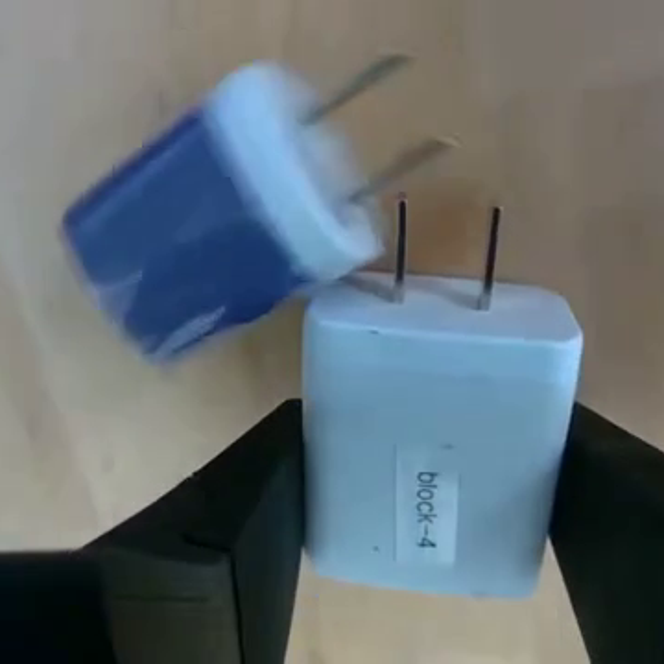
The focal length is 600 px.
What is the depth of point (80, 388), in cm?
11.3
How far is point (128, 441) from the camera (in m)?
0.116
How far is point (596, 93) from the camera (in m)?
0.086
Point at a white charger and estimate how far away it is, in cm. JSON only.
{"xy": [441, 367], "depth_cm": 8.0}
